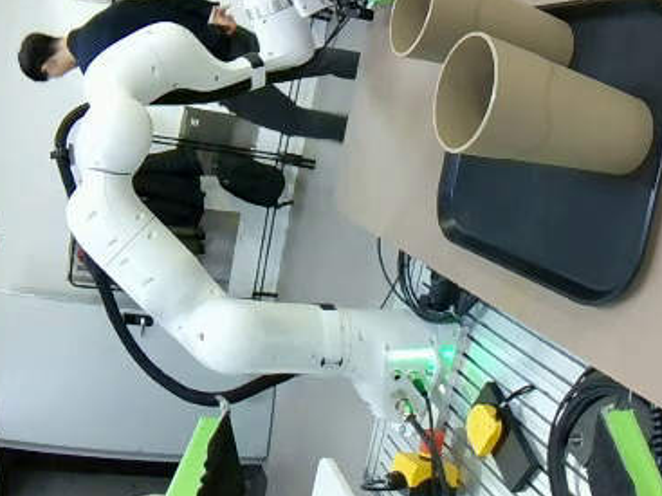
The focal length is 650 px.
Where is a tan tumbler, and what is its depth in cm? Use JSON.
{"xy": [509, 103], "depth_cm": 41.3}
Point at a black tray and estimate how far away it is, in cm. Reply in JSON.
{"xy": [569, 229], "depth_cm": 57.1}
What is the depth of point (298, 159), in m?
4.173
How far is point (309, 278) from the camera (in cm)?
387.7
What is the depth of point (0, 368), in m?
3.807
